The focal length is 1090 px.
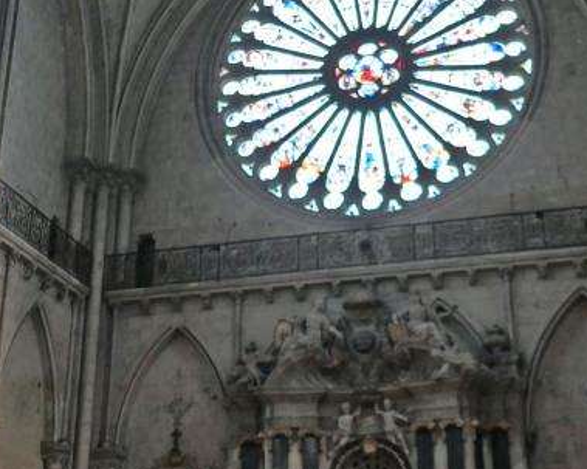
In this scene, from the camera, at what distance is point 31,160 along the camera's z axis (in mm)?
15030

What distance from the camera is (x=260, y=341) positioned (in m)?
14.7

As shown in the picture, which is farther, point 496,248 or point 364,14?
point 364,14

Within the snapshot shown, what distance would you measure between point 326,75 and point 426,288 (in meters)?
4.21

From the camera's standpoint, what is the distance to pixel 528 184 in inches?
587

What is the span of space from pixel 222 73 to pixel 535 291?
6.26 metres

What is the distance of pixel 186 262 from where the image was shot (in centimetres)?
1556

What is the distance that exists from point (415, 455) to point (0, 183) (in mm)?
6117

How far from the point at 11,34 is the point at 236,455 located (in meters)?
6.25

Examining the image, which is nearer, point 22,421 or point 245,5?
point 22,421

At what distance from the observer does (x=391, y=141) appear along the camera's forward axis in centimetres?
1612

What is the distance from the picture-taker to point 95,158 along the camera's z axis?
16161 millimetres

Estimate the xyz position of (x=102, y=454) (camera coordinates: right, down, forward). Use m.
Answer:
(-2.50, 2.88, 14.48)

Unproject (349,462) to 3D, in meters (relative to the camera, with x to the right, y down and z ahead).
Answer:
(0.68, 2.79, 13.50)

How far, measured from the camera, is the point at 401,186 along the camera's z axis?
15.7 meters

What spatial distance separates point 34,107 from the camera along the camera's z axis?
15272 millimetres

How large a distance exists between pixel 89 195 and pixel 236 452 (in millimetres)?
4606

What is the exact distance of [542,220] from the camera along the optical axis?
14288mm

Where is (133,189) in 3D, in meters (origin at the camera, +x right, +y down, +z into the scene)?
(-2.38, -0.67, 16.37)

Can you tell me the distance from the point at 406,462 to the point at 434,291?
2.27m
